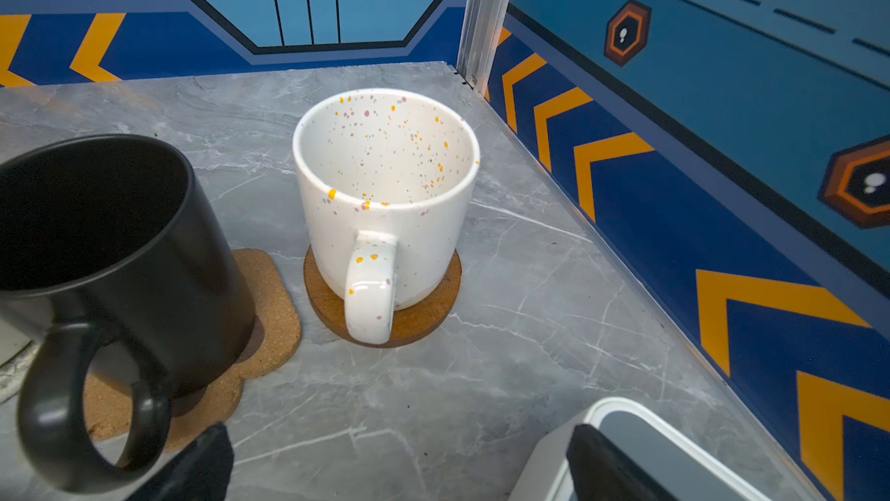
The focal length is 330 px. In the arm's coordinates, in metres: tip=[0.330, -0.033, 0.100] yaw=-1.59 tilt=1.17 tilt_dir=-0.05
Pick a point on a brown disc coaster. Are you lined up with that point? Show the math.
Brown disc coaster: at (417, 319)
Where the gripper would land if lowered vertically: (388, 488)
Error right in the image ≈ 0.015 m
Error up in the image ≈ 0.083 m
Image right, in the arm's axes = (cos(yaw), sin(yaw)) = (cos(-1.59), sin(-1.59)) = (-0.019, -1.000)
Image up, in the arm's axes = (-sin(yaw), cos(yaw)) = (1.000, -0.019)
Move = error right * image right + error up * image up = 0.015 * (-0.019, -1.000) + 0.083 * (1.000, -0.019) = (0.083, -0.017) m
New position = tip + move = (0.330, -0.033) + (0.083, -0.017) = (0.413, -0.050) m
Distance to move = sqrt(0.083^2 + (-0.017)^2) = 0.085 m
Lined up (within 0.02 m)? 0.085 >= 0.02, so no
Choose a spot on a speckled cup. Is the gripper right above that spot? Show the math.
Speckled cup: at (384, 146)
Where the gripper would land if lowered vertically: (388, 488)
Error right in the image ≈ -0.009 m
Error up in the image ≈ 0.159 m
Image right, in the arm's axes = (cos(yaw), sin(yaw)) = (cos(-1.59), sin(-1.59)) = (-0.019, -1.000)
Image up, in the arm's axes = (-sin(yaw), cos(yaw)) = (1.000, -0.019)
Move = error right * image right + error up * image up = -0.009 * (-0.019, -1.000) + 0.159 * (1.000, -0.019) = (0.159, 0.006) m
New position = tip + move = (0.330, -0.033) + (0.159, 0.006) = (0.489, -0.027) m
Distance to move = sqrt(0.159^2 + 0.006^2) = 0.159 m
Lined up (within 0.02 m)? 0.159 >= 0.02, so no
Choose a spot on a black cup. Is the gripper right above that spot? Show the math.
Black cup: at (85, 241)
Where the gripper would land if lowered vertically: (388, 488)
Error right in the image ≈ -0.159 m
Error up in the image ≈ 0.092 m
Image right, in the arm's axes = (cos(yaw), sin(yaw)) = (cos(-1.59), sin(-1.59)) = (-0.019, -1.000)
Image up, in the arm's axes = (-sin(yaw), cos(yaw)) = (1.000, -0.019)
Move = error right * image right + error up * image up = -0.159 * (-0.019, -1.000) + 0.092 * (1.000, -0.019) = (0.095, 0.157) m
New position = tip + move = (0.330, -0.033) + (0.095, 0.157) = (0.425, 0.124) m
Distance to move = sqrt(0.095^2 + 0.157^2) = 0.184 m
Lined up (within 0.02 m)? 0.184 >= 0.02, so no
